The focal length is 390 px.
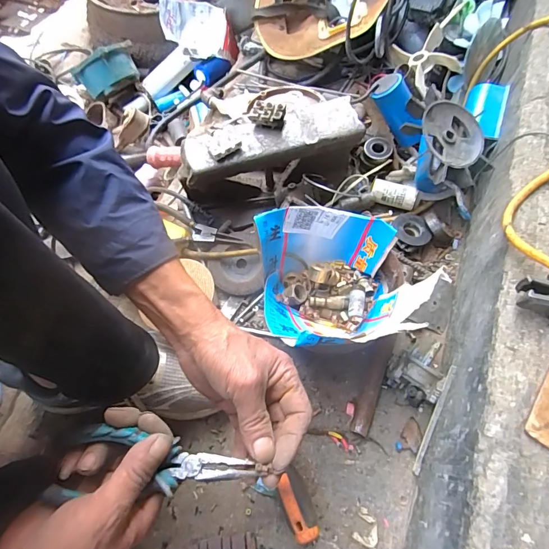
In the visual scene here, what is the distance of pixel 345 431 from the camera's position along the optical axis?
482 millimetres

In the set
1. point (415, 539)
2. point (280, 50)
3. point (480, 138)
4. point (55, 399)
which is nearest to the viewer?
point (415, 539)

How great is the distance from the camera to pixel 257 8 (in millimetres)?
767

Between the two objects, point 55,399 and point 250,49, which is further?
point 250,49

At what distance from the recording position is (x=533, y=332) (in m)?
0.362

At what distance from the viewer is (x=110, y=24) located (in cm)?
105.0

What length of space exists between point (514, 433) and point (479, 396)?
4.6 cm

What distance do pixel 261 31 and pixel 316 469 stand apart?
30.42 inches

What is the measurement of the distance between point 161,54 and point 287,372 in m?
1.032

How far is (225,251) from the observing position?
0.578 m

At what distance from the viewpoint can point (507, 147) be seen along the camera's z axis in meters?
0.526

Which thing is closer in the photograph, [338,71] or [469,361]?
[469,361]

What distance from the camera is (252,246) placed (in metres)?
0.588

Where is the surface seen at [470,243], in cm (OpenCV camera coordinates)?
(28.2, -4.5, 56.5)

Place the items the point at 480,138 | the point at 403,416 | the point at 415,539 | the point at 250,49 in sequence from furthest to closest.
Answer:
the point at 250,49
the point at 480,138
the point at 403,416
the point at 415,539

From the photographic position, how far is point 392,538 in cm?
43.5

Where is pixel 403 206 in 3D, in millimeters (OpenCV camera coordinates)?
(202, -107, 615)

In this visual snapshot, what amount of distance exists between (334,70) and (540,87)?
0.365 meters

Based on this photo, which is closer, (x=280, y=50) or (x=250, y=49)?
(x=280, y=50)

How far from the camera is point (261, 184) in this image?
641 mm

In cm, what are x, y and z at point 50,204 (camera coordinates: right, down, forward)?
(-18.2, -5.7, 31.8)

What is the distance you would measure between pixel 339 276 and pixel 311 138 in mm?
195

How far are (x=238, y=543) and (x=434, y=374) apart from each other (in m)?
0.288
